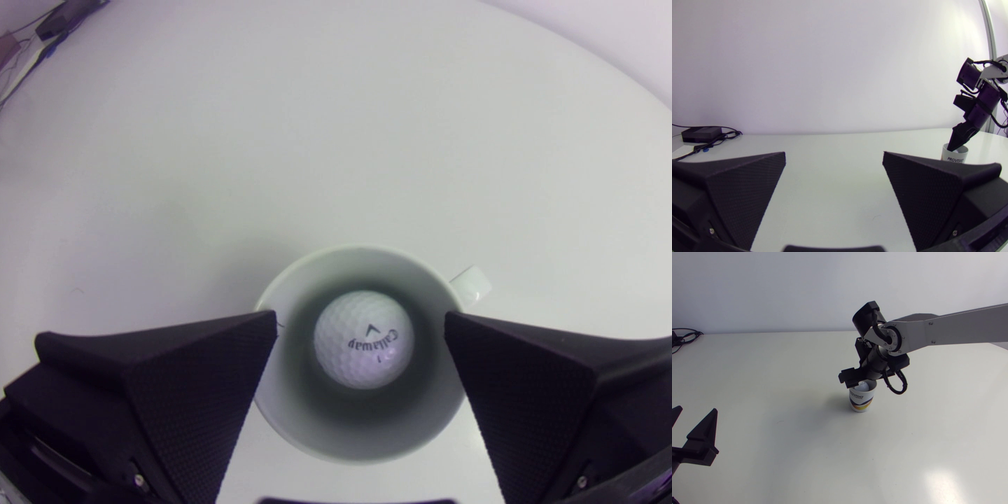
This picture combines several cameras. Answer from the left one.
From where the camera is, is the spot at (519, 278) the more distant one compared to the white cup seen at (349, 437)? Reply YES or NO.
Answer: YES
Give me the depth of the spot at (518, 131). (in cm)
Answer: 24.7 cm
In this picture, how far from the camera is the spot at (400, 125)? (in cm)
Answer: 25.2 cm
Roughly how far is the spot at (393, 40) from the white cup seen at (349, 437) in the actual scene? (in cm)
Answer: 36.1 cm
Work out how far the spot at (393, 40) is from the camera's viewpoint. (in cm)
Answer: 29.3 cm
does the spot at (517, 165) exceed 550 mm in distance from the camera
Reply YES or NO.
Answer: NO
